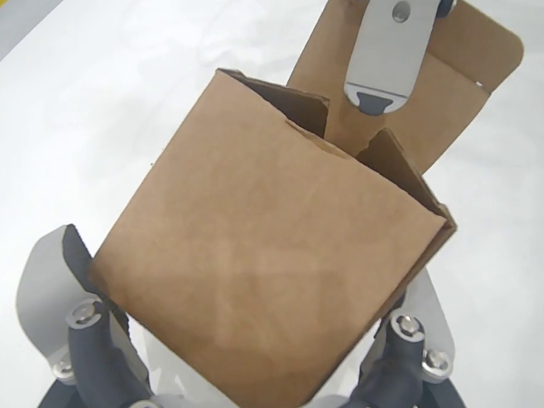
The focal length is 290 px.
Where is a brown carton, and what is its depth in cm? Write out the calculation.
Location: (259, 250)
Endpoints: (167, 147), (375, 319)
Size in the image = √((375 − 167)² + (319 − 147)²) = 270 px
Actual size ≈ 7.8 cm
Distance from the camera = focal length × actual size / size in the image = 290 × 7.8 / 270 = 8.4 cm
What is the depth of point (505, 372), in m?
0.156
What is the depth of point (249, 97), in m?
0.082
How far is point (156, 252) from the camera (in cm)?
8.9
